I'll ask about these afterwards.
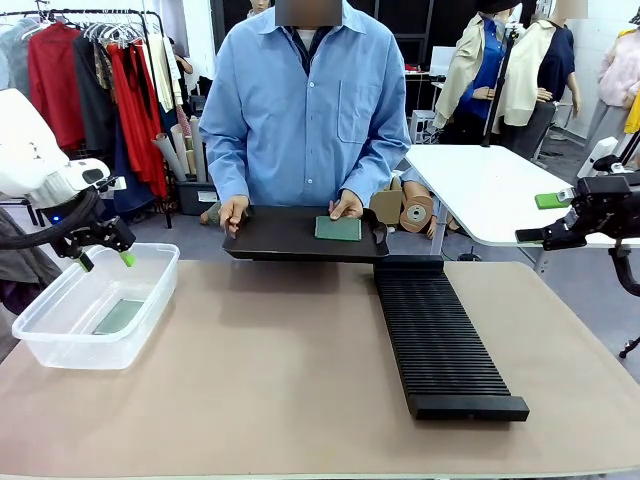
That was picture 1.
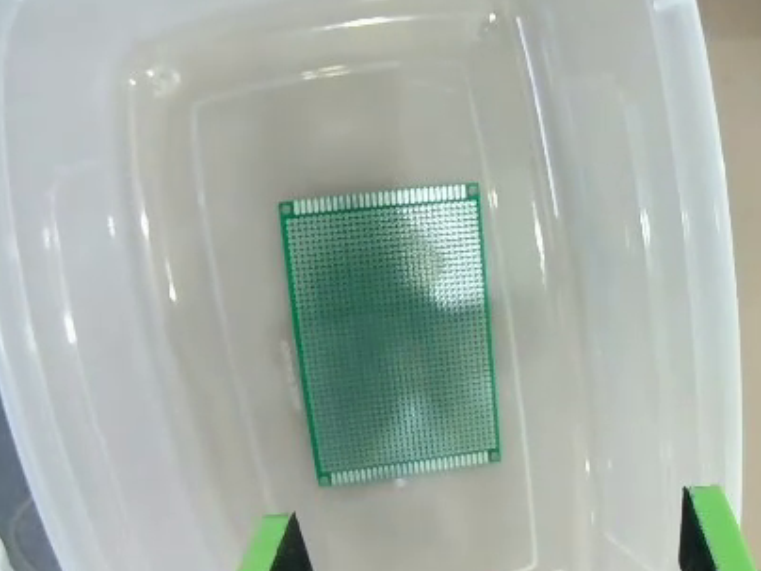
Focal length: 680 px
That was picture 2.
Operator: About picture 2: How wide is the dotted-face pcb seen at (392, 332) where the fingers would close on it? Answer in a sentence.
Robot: The dotted-face pcb seen at (392, 332) has a width of 8.3 cm.
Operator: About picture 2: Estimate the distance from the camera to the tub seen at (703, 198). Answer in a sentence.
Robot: The tub seen at (703, 198) sits 18.8 cm from the camera.
